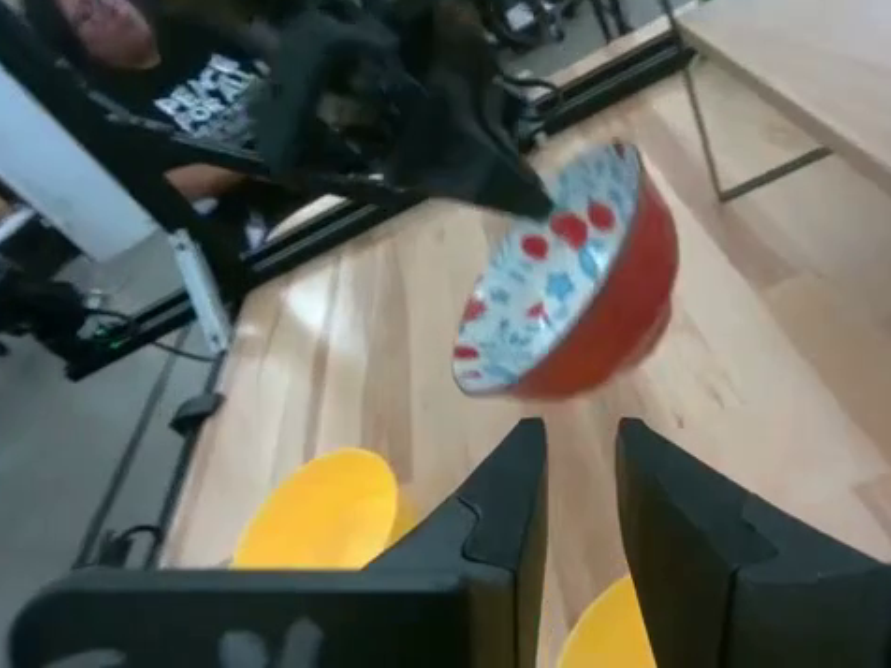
Seen from the wrist camera, the bowl at (528, 334) is offset from the fingertips by 0.7 cm left.
The approach-axis offset between the TCP and the bowl at (528, 334) is 16.6 cm.
